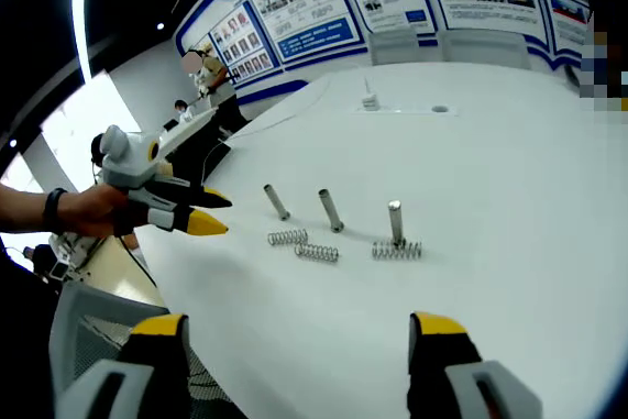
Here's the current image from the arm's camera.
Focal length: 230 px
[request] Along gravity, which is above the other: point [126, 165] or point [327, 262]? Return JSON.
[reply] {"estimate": "point [126, 165]"}
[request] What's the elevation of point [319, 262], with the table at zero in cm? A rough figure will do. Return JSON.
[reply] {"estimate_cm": 0}
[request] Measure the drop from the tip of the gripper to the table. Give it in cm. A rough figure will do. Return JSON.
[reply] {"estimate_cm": 8}
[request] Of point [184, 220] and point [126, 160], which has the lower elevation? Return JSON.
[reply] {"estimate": "point [184, 220]"}
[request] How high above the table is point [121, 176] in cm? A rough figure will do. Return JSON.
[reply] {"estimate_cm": 18}
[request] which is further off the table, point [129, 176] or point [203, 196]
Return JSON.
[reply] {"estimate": "point [129, 176]"}
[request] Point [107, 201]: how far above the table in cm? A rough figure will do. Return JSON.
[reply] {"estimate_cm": 17}
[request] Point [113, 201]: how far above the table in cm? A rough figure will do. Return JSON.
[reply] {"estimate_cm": 17}
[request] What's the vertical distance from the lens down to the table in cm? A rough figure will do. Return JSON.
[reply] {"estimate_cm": 20}
